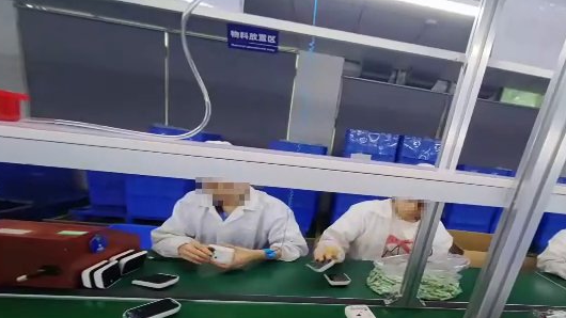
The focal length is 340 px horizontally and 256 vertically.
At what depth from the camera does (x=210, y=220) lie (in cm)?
128.6

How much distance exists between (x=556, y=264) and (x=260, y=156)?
1451 millimetres

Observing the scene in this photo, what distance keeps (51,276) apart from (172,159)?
2.086 ft

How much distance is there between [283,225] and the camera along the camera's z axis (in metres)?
1.226

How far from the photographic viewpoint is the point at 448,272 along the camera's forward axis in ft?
2.911

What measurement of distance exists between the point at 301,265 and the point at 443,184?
32.19 inches

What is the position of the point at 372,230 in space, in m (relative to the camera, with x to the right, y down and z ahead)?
(0.319, 0.335, 1.162)

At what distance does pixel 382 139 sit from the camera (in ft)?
11.224

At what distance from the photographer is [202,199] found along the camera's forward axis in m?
1.298

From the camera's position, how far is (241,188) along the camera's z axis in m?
1.083

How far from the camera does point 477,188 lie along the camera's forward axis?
0.458 metres

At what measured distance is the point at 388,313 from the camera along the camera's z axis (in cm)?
78.3

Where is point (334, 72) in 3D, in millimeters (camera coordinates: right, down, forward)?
(724, -1441, 4878)

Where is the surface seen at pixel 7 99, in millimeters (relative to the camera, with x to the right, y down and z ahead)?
(-434, -109, 749)

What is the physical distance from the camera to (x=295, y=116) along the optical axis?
4.953m
